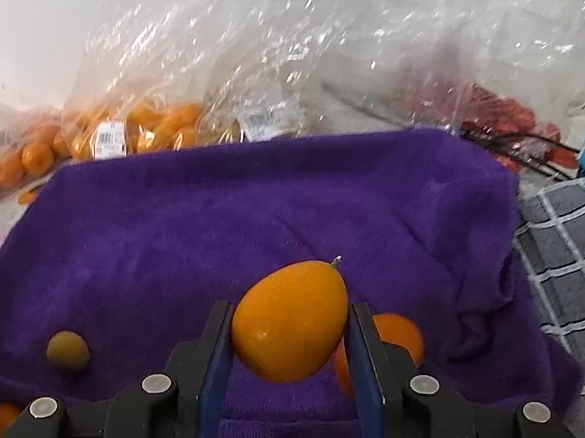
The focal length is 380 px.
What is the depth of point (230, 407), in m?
0.160
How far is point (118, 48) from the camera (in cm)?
31.5
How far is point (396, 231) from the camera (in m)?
0.229
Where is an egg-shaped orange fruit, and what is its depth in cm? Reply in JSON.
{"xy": [290, 321], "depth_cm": 9.6}
